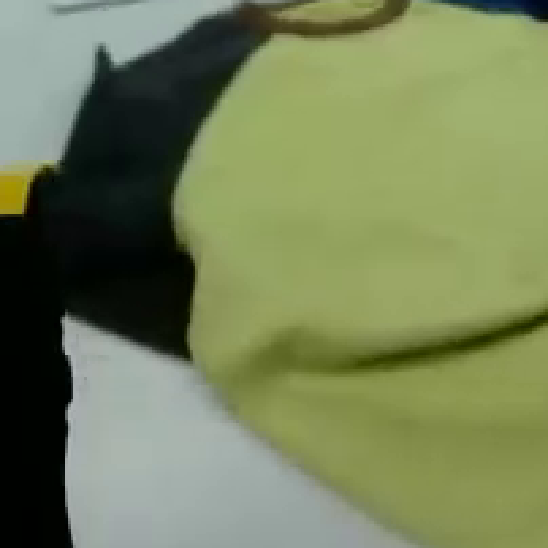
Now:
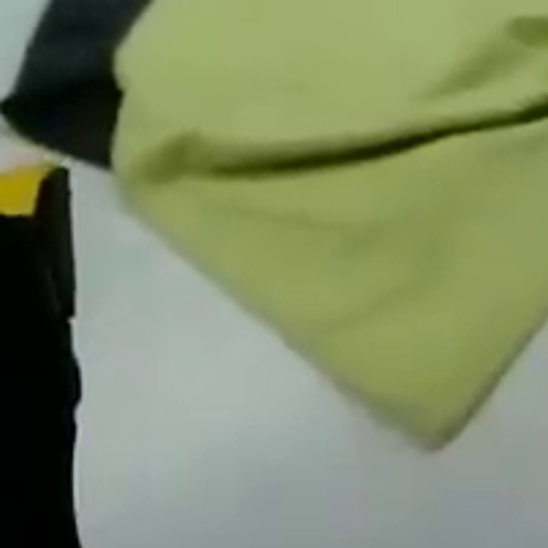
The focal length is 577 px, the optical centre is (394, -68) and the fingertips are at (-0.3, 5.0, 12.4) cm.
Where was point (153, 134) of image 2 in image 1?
[238, 310]
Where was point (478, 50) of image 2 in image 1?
out of view
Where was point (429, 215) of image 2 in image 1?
out of view
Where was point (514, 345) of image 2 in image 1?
out of view
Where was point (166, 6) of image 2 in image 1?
[225, 128]
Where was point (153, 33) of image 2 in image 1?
[215, 167]
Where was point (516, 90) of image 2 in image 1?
out of view
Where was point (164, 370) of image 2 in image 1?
out of view
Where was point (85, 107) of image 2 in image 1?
[145, 277]
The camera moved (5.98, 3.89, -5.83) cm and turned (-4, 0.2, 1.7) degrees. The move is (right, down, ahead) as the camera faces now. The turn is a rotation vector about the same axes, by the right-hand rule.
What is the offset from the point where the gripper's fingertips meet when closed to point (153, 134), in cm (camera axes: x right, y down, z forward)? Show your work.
In image 1: (238, 310)
Lens distortion: too large to triangulate
Depth by eye ≈ 24.8 cm
Right of the camera ≈ -11.6 cm
Down from the camera ≈ 9.7 cm
From the fingertips = (right, down, depth) - fingertips = (-11.6, 9.7, 24.8) - (-0.3, 5.0, 12.4) = (-11.3, 4.7, 12.4) cm
Is that point where the fingertips would close? no
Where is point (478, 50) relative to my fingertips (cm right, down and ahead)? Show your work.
In image 1: out of view, so can't triangulate
Depth by eye ≈ 32.2 cm
Right of the camera ≈ 4.8 cm
Down from the camera ≈ 6.7 cm
From the fingertips = (right, down, depth) - fingertips = (4.8, 6.7, 32.2) - (-0.3, 5.0, 12.4) = (5.1, 1.7, 19.8) cm
Is that point where the fingertips would close? no
